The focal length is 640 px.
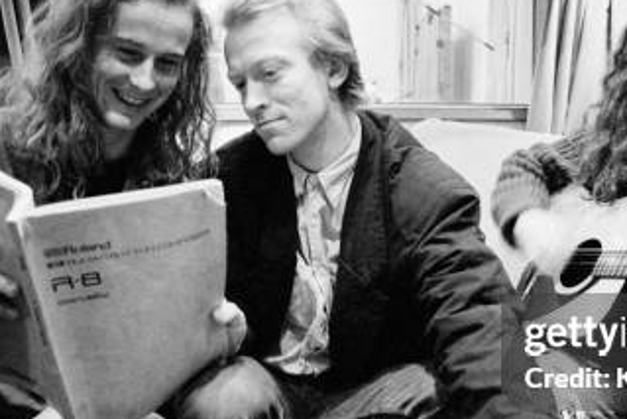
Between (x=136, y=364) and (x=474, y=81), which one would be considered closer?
(x=136, y=364)

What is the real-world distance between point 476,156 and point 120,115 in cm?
105

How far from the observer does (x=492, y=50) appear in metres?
3.26

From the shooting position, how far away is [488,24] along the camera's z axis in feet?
10.9

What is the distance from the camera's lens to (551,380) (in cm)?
97

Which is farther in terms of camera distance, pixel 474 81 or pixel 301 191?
pixel 474 81

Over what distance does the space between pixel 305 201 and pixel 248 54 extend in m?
0.28

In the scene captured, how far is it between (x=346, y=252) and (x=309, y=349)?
0.64 feet

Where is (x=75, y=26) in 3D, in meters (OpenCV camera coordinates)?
(-0.39, -0.30, 1.12)

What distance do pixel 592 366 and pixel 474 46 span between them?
2.78 metres

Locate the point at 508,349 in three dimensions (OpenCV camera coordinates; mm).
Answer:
(292, 209, 926)

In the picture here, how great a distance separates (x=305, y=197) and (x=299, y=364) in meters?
0.31

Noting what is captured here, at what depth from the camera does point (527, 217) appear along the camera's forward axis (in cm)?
135

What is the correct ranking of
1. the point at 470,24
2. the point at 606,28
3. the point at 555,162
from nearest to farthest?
the point at 555,162 → the point at 606,28 → the point at 470,24

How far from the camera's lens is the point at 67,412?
2.68 feet

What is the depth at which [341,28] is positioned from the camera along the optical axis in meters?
1.22

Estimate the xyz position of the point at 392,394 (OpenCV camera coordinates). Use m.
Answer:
(0.14, 0.31, 1.08)

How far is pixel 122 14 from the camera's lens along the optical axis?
43.8 inches

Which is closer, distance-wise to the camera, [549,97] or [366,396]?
[366,396]

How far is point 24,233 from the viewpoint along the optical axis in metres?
0.74

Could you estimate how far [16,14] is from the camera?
234 cm

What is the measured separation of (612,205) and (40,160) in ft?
3.60

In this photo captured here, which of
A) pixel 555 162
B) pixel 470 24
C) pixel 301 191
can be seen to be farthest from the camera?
pixel 470 24
